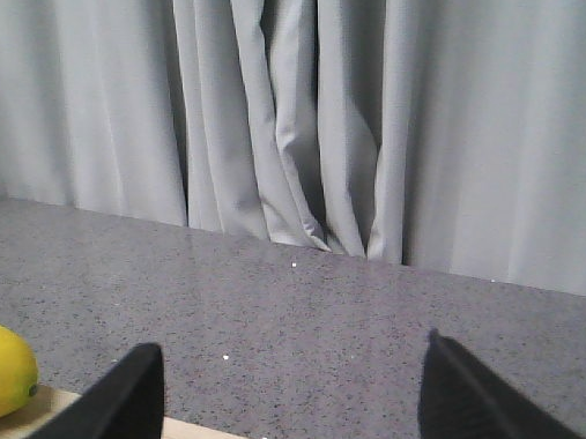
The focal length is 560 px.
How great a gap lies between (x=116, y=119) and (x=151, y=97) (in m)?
0.066

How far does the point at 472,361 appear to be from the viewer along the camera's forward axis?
0.328 feet

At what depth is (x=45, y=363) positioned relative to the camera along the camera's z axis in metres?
0.477

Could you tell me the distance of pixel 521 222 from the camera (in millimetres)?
572

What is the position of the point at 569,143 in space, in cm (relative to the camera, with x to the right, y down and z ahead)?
(25.7, -7.0, 52.8)

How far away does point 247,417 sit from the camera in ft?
1.352

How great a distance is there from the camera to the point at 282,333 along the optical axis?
0.513 metres

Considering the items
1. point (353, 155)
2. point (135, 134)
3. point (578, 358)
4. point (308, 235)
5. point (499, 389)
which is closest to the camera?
point (499, 389)

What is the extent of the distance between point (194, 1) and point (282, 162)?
193 millimetres

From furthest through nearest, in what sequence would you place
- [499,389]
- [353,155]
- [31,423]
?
[353,155], [31,423], [499,389]

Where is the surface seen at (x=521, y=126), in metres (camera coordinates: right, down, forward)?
(0.223, -0.091, 0.552)

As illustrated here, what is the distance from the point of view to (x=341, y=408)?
1.376 feet

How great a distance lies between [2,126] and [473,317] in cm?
68.3

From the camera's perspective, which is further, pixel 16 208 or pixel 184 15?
pixel 16 208

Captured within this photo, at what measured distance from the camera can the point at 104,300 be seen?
57.4 centimetres

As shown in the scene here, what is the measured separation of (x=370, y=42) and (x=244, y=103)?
0.165m

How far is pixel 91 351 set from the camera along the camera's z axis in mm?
493

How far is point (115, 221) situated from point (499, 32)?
52.6cm

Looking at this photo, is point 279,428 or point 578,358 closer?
point 279,428

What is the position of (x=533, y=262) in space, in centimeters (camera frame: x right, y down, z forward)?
(24.7, 4.4, 58.0)

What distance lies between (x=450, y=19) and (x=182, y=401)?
431 mm

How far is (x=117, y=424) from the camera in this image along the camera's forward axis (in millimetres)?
83

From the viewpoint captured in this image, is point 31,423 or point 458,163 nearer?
point 31,423
